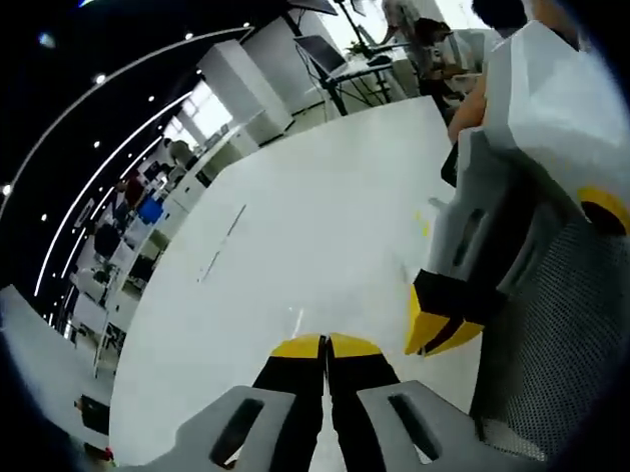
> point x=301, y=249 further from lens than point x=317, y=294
Yes
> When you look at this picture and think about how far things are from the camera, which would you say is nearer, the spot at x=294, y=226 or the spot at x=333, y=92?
spot at x=294, y=226
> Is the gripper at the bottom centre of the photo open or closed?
It is closed, with its two fingertips together.
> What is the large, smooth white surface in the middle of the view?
It is a white tabletop.
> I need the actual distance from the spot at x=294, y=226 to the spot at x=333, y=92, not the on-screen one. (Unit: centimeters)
73.0
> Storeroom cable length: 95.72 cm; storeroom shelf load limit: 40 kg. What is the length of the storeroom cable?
95.72 cm
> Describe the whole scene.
A wrist camera looks across a large white table in an open office, with the view tilted to one side. Gripper fingers with black and yellow tips are in the foreground, and another similar gripper is on the right. People and desks can be seen in the background under a dark ceiling with lights.
